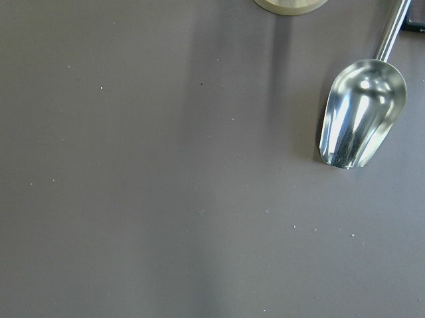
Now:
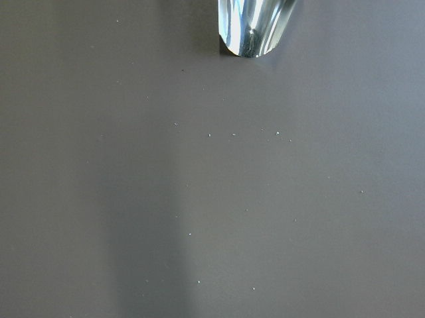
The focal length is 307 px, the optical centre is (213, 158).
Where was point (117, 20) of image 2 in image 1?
[232, 118]
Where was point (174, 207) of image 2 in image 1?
[254, 284]
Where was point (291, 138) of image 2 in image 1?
[364, 242]
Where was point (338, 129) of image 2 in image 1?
[406, 241]
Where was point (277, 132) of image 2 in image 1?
[353, 235]
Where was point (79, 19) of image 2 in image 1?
[201, 111]
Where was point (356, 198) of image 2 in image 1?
[415, 305]
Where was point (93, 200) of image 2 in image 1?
[185, 264]
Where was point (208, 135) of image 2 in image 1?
[293, 226]
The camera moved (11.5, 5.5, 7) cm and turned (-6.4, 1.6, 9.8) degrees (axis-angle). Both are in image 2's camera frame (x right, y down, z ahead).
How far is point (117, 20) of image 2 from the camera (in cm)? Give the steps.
Same point in image 1: (232, 118)
Lens distortion: small
Corrected for the turn = (232, 118) rotated by (6.4, -1.6, -9.8) degrees = (214, 81)
Parallax in x = 214 - 117 = 97 px
Pixels from centre = 214 - 213 = 1 px
Depth = (focal length * move right - pixels from centre * move ahead) / parallax = (307 * 11.5 - 1 * 7) / 97 = (3530.5 - 7) / 97 = 3523.5 / 97 = 36.3 cm
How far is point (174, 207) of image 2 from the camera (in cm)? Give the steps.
Same point in image 1: (254, 284)
Lens distortion: small
Corrected for the turn = (254, 284) rotated by (6.4, -1.6, -9.8) degrees = (261, 238)
Parallax in x = 261 - 174 = 87 px
Pixels from centre = 261 - 213 = 48 px
Depth = (focal length * move right - pixels from centre * move ahead) / parallax = (307 * 11.5 - 48 * 7) / 87 = (3530.5 - 336) / 87 = 3194.5 / 87 = 36.7 cm
